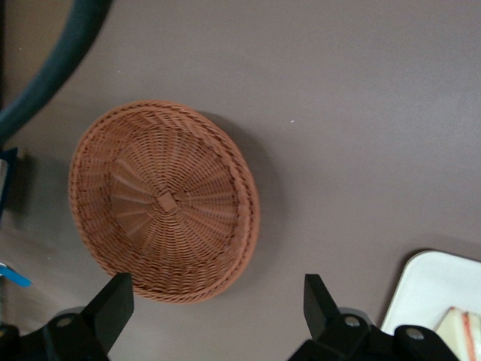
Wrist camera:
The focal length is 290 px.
where's the sandwich at column 462, row 331 from the tool tip, lateral vertical and depth
1) left by 0.30 m, down by 0.17 m, forward by 0.19 m
2) right by 0.30 m, down by 0.17 m, forward by 0.19 m
3) left by 0.30 m, up by 0.17 m, forward by 0.19 m
4) right by 0.30 m, up by 0.17 m, forward by 0.19 m
Answer: 2) right by 0.30 m, down by 0.17 m, forward by 0.19 m
where's the tray at column 436, row 282 from the tool tip, lateral vertical and depth
1) left by 0.27 m, up by 0.11 m, forward by 0.20 m
2) left by 0.27 m, down by 0.11 m, forward by 0.20 m
3) right by 0.27 m, up by 0.11 m, forward by 0.20 m
4) right by 0.27 m, down by 0.11 m, forward by 0.20 m
Answer: 4) right by 0.27 m, down by 0.11 m, forward by 0.20 m
Determine whether the gripper is lined up with the basket at column 165, row 199 to a tolerance of 0.04 m.
1) Yes
2) No
Answer: 2) No
Tell me how much farther the gripper must advance to line up with the basket at column 165, row 199.
1) 0.14 m
2) 0.57 m
3) 0.28 m
Answer: 3) 0.28 m
